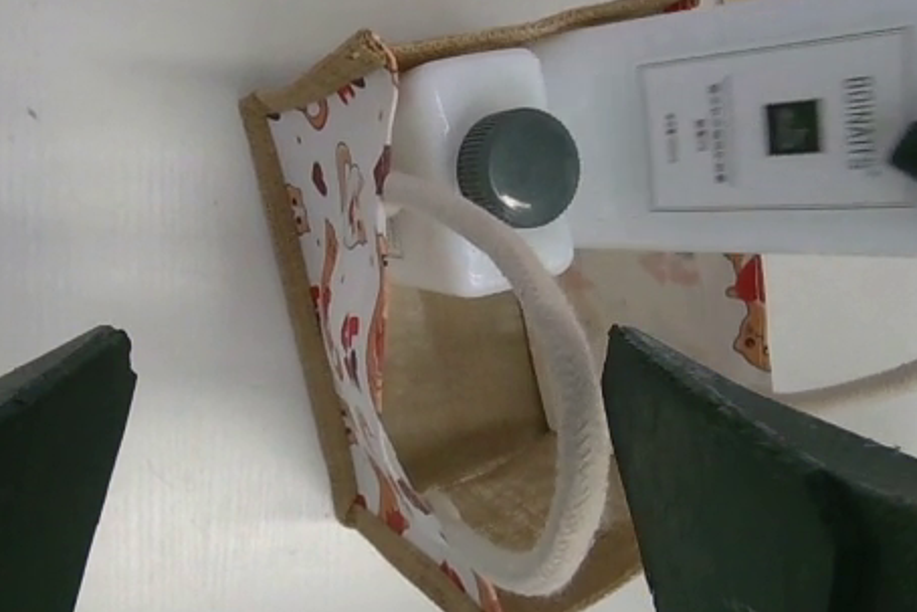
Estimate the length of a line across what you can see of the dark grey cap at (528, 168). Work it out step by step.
Actual span ≈ 3.6 cm
Edge pixels: (470, 132), (573, 196)
Apparent span = √((573 - 470)² + (196 - 132)²) = 121 px
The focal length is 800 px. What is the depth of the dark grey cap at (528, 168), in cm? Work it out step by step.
Depth = focal length × actual span / apparent span = 800 × 3.6 / 121 = 23.8 cm
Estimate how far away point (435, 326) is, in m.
0.416
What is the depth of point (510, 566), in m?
0.189
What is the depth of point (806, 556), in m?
0.078
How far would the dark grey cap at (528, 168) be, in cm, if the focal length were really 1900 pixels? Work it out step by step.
Depth = focal length × actual span / apparent span = 1900 × 3.6 / 121 = 56.5 cm
